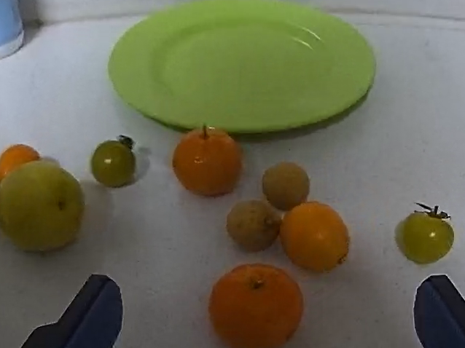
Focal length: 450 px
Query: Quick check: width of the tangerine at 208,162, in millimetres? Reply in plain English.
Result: For the tangerine at 208,162, the width is 41 millimetres.
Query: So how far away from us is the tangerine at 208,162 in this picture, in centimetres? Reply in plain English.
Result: The estimated depth of the tangerine at 208,162 from the camera is 25.1 centimetres.
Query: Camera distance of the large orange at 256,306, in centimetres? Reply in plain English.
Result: From where the picture was taken, the large orange at 256,306 is about 18.1 centimetres away.
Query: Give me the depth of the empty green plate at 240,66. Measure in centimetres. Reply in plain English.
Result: The range from the camera to the empty green plate at 240,66 is 37.6 centimetres.
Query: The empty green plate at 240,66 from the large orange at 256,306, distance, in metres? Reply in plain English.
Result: The straight-line distance between the empty green plate at 240,66 and the large orange at 256,306 is 0.239 metres.
